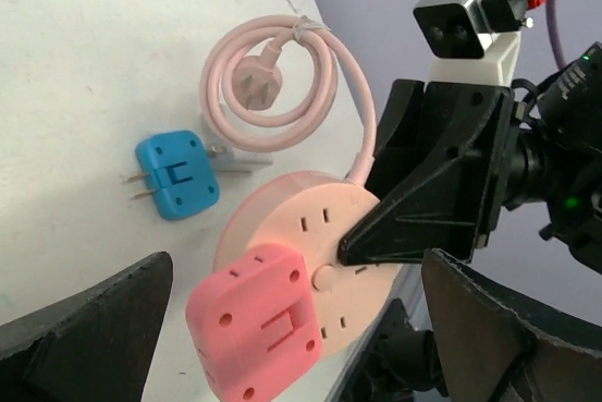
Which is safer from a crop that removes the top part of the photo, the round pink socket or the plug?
the plug
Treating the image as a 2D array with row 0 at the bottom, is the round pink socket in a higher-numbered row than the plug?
yes
